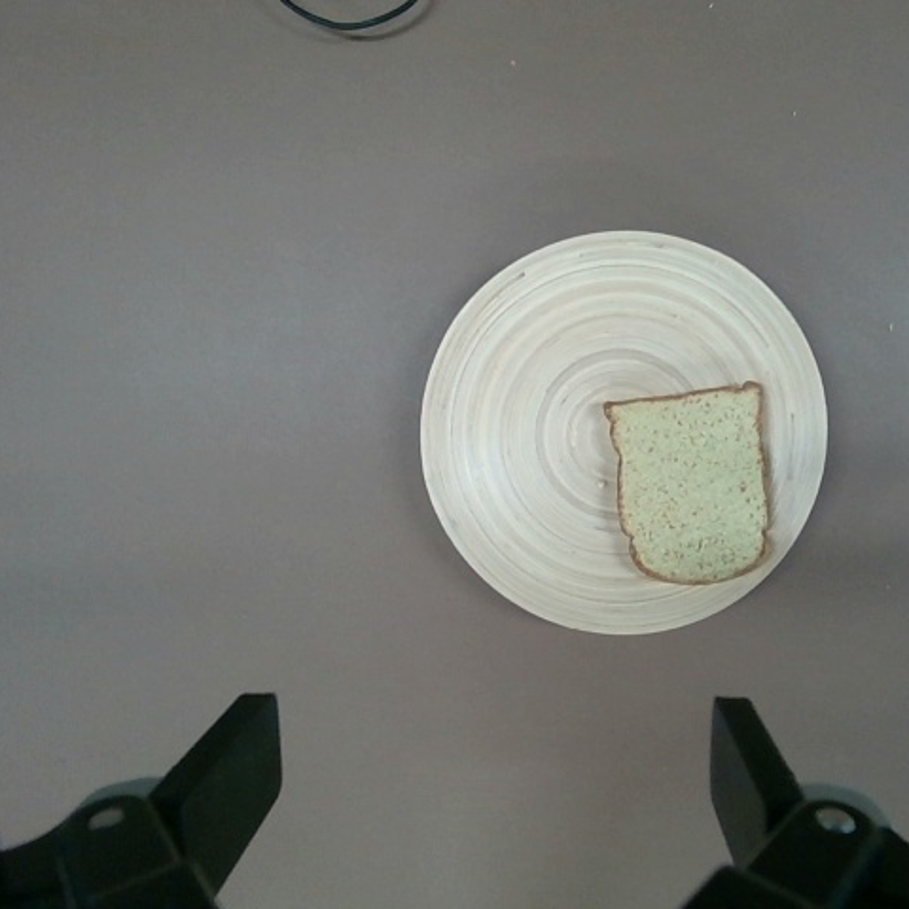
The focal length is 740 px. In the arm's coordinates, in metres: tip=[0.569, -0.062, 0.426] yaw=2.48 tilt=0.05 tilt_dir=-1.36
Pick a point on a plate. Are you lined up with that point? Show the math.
Plate: at (625, 313)
Where the gripper would land: (552, 513)
Gap right in the picture ≈ 0.059 m
Gap up in the picture ≈ 0.154 m
Picture right, in the arm's axes = (cos(yaw), sin(yaw)) = (cos(2.48), sin(2.48)) = (-0.789, 0.614)
Picture up, in the arm's axes = (-sin(yaw), cos(yaw)) = (-0.614, -0.789)
Move = gap right × picture right + gap up × picture up = 0.059 × (-0.789, 0.614) + 0.154 × (-0.614, -0.789) = (-0.141, -0.085) m
New position = tip + move = (0.569, -0.062) + (-0.141, -0.085) = (0.428, -0.147) m
Length of the move = √((-0.141)² + (-0.085)²) = 0.165 m
Lined up (within 0.02 m)? 0.165 ≥ 0.02, so no
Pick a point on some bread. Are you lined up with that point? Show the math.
Bread: at (694, 502)
Where the gripper would land: (552, 513)
Gap right in the picture ≈ 0.107 m
Gap up in the picture ≈ 0.010 m
Picture right, in the arm's axes = (cos(yaw), sin(yaw)) = (cos(2.48), sin(2.48)) = (-0.789, 0.614)
Picture up, in the arm's axes = (-sin(yaw), cos(yaw)) = (-0.614, -0.789)
Move = gap right × picture right + gap up × picture up = 0.107 × (-0.789, 0.614) + 0.010 × (-0.614, -0.789) = (-0.091, 0.058) m
New position = tip + move = (0.569, -0.062) + (-0.091, 0.058) = (0.478, -0.004) m
Length of the move = √((-0.091)² + 0.058²) = 0.108 m
Lined up (within 0.02 m)? 0.108 ≥ 0.02, so no
